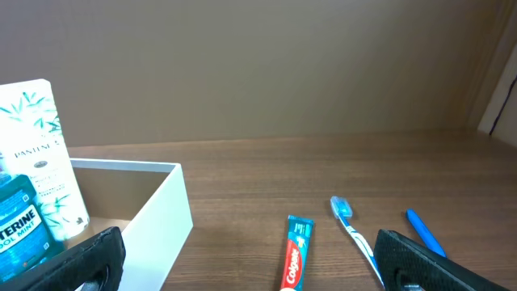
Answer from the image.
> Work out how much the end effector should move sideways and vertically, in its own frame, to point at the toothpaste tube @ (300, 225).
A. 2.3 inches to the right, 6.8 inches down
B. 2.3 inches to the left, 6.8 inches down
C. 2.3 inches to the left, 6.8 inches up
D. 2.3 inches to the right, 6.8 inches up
A. 2.3 inches to the right, 6.8 inches down
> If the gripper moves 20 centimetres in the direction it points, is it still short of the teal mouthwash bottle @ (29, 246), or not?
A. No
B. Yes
A. No
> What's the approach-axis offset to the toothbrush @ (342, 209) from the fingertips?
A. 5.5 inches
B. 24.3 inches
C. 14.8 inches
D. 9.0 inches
D. 9.0 inches
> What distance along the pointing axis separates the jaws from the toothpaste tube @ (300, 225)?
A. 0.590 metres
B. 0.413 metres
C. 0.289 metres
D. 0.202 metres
D. 0.202 metres
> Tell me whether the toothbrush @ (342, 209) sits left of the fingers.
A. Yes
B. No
B. No
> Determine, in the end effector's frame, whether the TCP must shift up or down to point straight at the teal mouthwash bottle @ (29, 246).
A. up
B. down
B. down
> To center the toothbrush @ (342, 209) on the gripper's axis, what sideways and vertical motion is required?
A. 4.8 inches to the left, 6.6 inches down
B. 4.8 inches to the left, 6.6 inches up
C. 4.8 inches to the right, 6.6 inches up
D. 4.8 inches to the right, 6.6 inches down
D. 4.8 inches to the right, 6.6 inches down
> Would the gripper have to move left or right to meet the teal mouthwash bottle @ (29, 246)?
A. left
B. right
A. left
